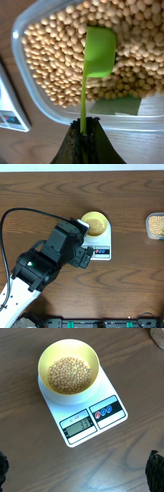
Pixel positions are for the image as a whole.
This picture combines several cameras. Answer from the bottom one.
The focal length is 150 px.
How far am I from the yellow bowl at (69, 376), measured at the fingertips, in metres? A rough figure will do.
Approximately 0.25 metres
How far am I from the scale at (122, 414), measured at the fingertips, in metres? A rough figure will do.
Approximately 0.26 metres
